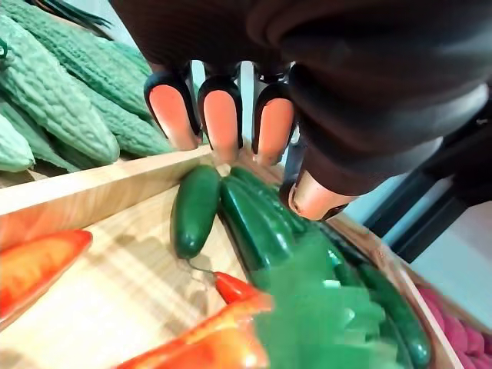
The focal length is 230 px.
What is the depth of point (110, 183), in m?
0.177
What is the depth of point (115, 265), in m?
0.182
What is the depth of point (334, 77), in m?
0.056
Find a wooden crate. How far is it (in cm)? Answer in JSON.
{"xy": [127, 297], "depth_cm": 17.1}
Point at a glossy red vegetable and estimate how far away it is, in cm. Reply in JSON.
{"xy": [33, 264], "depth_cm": 12.5}
